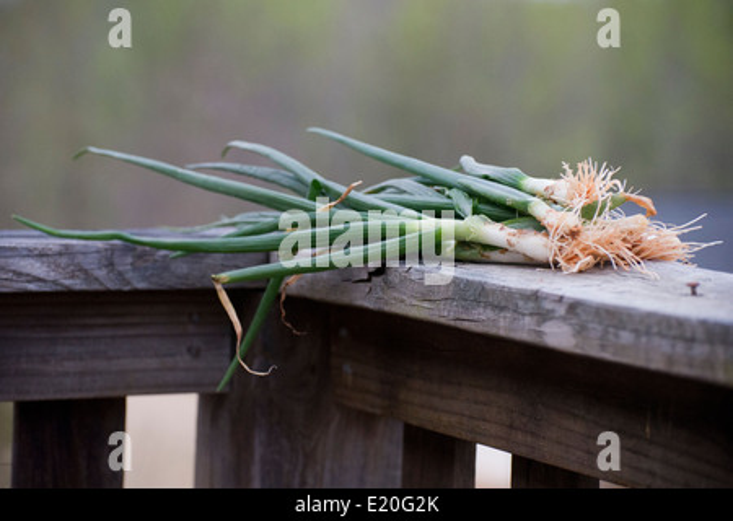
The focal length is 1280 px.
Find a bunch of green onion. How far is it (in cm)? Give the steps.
Location: (401, 217)
Endpoints: (15, 217), (680, 232)
Size in the image = √((680 - 15)² + (232 - 217)²) = 665 px
Real size ≈ 36.0 cm
Depth = focal length × real size / size in the image = 1280 × 36.0 / 665 = 69.3 cm
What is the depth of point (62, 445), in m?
0.800
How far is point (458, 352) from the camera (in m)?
0.702
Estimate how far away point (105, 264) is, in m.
0.752
